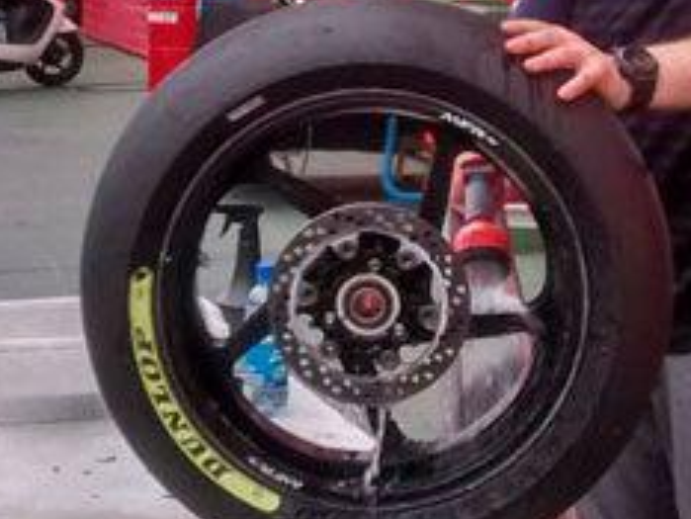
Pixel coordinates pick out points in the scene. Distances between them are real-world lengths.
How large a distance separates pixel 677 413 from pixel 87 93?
11.8 m

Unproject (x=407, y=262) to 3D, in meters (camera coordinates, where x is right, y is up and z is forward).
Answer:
(0.07, 0.00, 2.27)

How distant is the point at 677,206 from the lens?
8.68 feet

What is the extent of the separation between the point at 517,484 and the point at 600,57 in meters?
0.50

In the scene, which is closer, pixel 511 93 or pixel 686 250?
pixel 511 93

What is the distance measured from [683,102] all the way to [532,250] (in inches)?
226

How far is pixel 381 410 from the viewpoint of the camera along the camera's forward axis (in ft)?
7.52

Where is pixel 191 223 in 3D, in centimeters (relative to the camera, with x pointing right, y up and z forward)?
(-18, 4, 222)

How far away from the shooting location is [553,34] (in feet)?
7.01

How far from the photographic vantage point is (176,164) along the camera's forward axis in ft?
7.06

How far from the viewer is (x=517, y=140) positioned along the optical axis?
2.16 metres

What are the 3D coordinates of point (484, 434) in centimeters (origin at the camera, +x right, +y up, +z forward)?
(17, -21, 229)

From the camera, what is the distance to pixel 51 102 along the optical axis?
1352cm

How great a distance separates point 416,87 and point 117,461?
2.59ft

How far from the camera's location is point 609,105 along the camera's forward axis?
2.18 m

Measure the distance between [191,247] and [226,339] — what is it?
16 cm

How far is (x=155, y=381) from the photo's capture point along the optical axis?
7.26 feet

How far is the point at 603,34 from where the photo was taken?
2.74 metres

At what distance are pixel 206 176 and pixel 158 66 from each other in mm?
10362

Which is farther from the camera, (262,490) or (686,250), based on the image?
(686,250)
